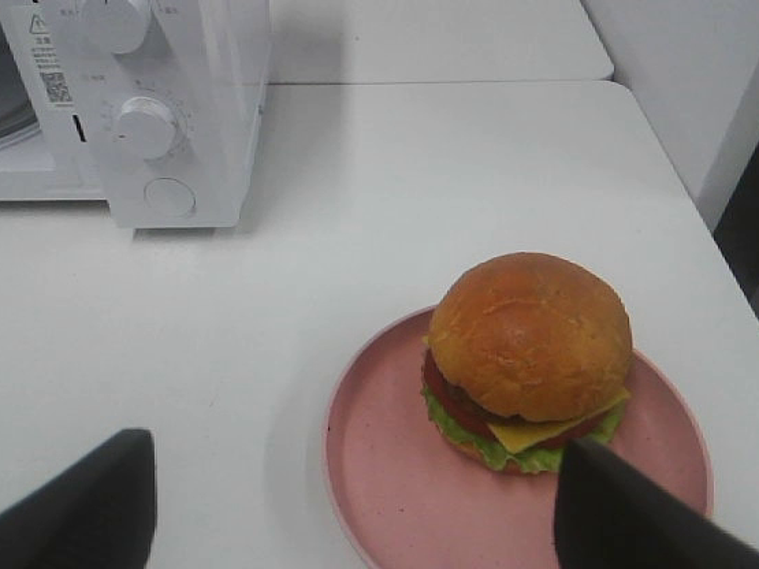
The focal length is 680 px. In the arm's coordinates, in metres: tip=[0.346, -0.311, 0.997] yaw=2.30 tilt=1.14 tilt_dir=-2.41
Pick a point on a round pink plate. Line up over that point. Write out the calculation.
Round pink plate: at (405, 505)
Spot straight below the gripper: below the picture
Gap right in the picture ~ 0.027 m
Gap up in the picture ~ 0.118 m
Picture right, in the arm's axes = (cos(yaw), sin(yaw)) = (cos(2.30), sin(2.30)) = (-0.666, 0.746)
Picture up, in the arm's axes = (-sin(yaw), cos(yaw)) = (-0.746, -0.666)
Move = gap right * picture right + gap up * picture up = 0.027 * (-0.666, 0.746) + 0.118 * (-0.746, -0.666) = (-0.106, -0.058) m
Goal = tip + move = (0.346, -0.311) + (-0.106, -0.058) = (0.240, -0.369) m
Distance to move = sqrt((-0.106)**2 + (-0.058)**2) = 0.121 m
Already lined up (within 0.02 m)? 0.121 >= 0.02, so no
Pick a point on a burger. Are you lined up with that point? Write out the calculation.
Burger: at (527, 359)
Spot straight below the gripper: below the picture
Gap right in the picture ~ 0.085 m
Gap up in the picture ~ 0.152 m
Picture right, in the arm's axes = (cos(yaw), sin(yaw)) = (cos(2.30), sin(2.30)) = (-0.666, 0.746)
Picture up, in the arm's axes = (-sin(yaw), cos(yaw)) = (-0.746, -0.666)
Move = gap right * picture right + gap up * picture up = 0.085 * (-0.666, 0.746) + 0.152 * (-0.746, -0.666) = (-0.170, -0.038) m
Goal = tip + move = (0.346, -0.311) + (-0.170, -0.038) = (0.176, -0.349) m
Distance to move = sqrt((-0.170)**2 + (-0.038)**2) = 0.174 m
Lined up (within 0.02 m)? 0.174 >= 0.02, so no
